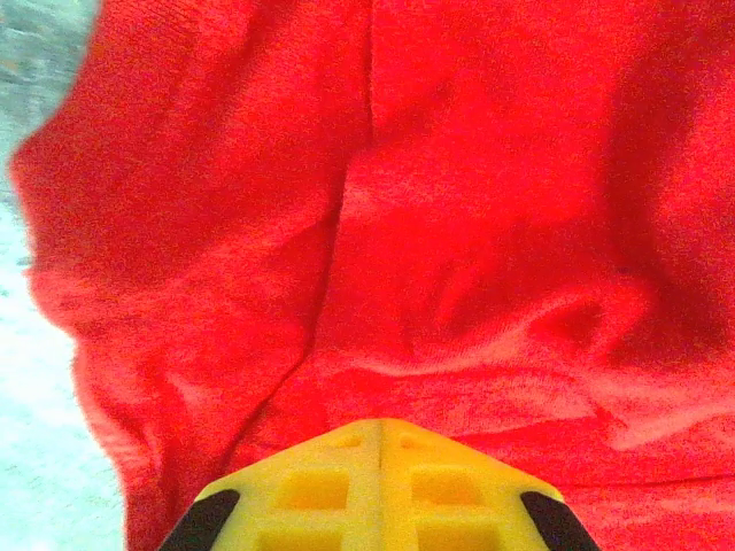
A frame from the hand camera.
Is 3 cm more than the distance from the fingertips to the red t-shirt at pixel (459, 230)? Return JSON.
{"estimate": false}
